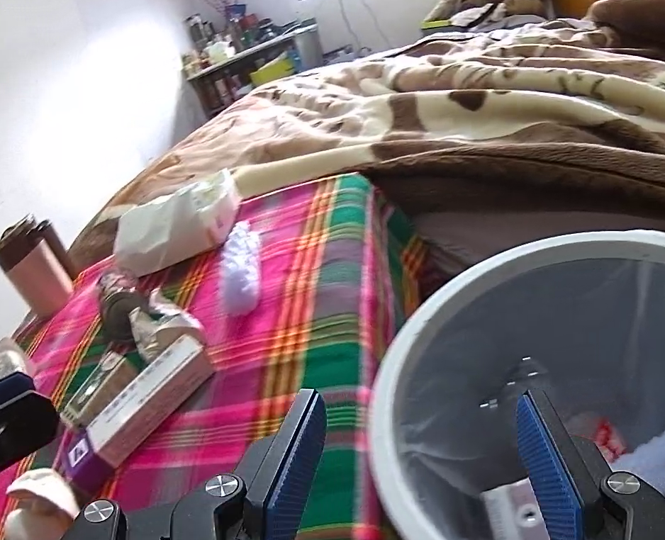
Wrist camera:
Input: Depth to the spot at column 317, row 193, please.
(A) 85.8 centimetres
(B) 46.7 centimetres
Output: (B) 46.7 centimetres
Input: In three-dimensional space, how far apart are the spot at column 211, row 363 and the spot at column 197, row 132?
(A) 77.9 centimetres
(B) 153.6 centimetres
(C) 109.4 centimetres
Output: (C) 109.4 centimetres
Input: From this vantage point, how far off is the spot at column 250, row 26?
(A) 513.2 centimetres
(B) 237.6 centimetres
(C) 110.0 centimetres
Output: (B) 237.6 centimetres
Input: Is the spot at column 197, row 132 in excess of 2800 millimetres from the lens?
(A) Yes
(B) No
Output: (B) No
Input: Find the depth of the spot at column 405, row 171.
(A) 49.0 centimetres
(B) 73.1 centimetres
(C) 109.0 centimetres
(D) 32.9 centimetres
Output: (A) 49.0 centimetres
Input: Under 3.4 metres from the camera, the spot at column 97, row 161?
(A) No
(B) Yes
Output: (B) Yes
